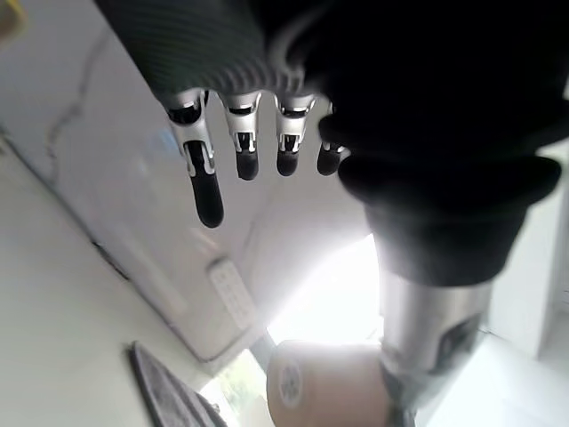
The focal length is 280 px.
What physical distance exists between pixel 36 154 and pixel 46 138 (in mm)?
32

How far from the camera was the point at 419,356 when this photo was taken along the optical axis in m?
0.10

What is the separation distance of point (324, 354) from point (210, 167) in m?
0.17

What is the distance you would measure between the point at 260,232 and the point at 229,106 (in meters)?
0.69

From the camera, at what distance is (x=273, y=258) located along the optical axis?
0.86 m

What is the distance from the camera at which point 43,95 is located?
1.515 feet

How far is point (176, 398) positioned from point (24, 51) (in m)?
0.57

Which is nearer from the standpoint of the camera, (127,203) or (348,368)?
(348,368)

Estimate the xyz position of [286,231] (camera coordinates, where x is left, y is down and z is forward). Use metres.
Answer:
(0.007, 0.010, 0.863)

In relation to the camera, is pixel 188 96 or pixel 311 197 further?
pixel 311 197

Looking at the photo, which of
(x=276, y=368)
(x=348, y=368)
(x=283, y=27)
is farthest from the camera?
(x=276, y=368)

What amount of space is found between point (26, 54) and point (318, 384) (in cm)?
63.0

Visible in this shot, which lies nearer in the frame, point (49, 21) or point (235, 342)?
point (49, 21)

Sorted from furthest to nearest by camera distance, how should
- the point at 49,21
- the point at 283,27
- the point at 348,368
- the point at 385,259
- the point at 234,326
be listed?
the point at 234,326
the point at 49,21
the point at 348,368
the point at 385,259
the point at 283,27

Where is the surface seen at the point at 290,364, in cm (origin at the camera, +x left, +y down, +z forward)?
(-0.1, 11.8, 24.1)

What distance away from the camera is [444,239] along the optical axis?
6.5 centimetres

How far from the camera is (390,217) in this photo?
0.07 metres

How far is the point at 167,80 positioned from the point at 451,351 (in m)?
0.12

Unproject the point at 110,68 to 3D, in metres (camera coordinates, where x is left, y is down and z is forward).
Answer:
(0.322, -0.291, 0.506)

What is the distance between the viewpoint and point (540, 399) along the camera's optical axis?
1.71 meters

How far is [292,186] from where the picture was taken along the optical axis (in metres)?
0.82

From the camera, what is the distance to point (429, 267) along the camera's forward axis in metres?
0.07

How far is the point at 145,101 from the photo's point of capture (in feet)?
1.81
